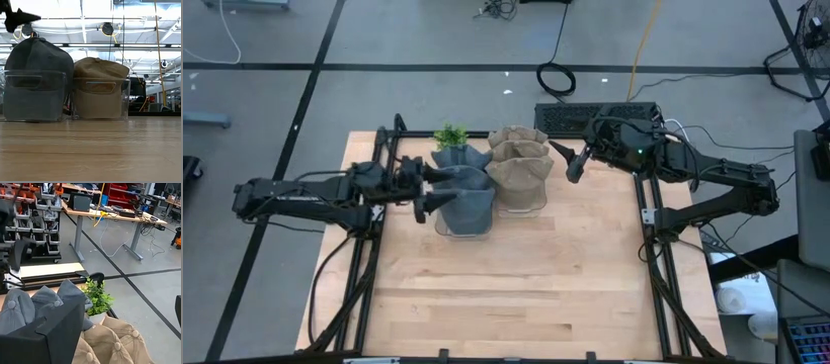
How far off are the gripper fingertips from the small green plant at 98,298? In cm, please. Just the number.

41.4

